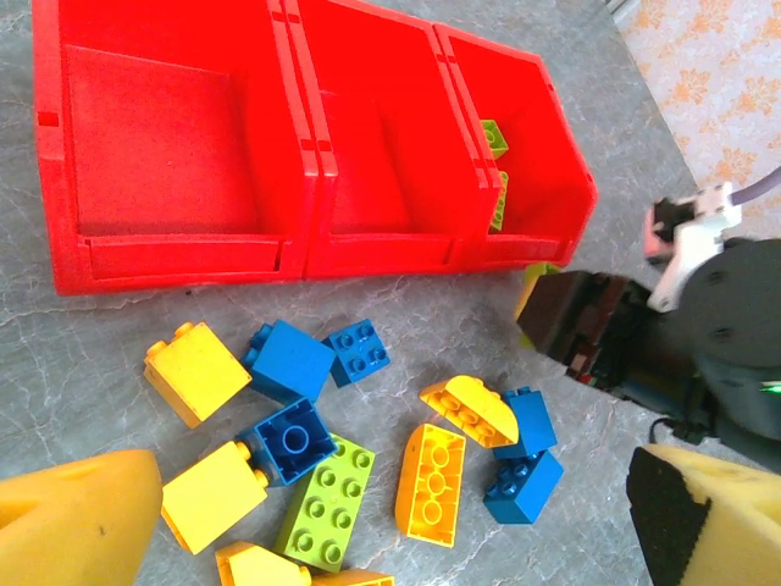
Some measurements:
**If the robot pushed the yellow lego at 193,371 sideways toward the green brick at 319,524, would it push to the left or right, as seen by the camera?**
Right.

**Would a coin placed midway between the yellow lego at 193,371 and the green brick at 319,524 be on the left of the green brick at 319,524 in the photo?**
Yes.

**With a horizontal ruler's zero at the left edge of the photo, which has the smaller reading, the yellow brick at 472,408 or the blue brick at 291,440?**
The blue brick.

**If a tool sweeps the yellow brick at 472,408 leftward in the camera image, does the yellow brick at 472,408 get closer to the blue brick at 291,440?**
Yes.

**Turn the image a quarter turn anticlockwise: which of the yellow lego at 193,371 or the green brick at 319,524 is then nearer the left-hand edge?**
The yellow lego.

